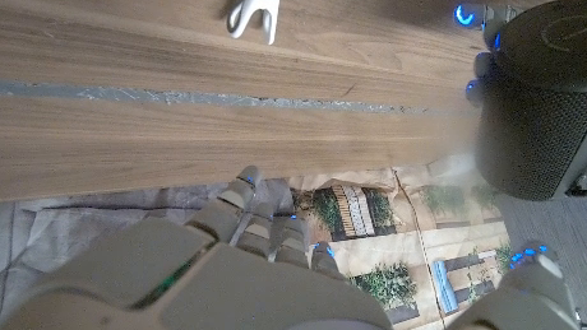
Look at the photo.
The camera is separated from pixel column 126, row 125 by 12.9 inches.
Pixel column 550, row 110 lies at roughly 5.9 inches from the camera.
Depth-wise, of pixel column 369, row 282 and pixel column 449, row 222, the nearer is pixel column 369, row 282.
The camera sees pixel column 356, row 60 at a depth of 12.5 inches.
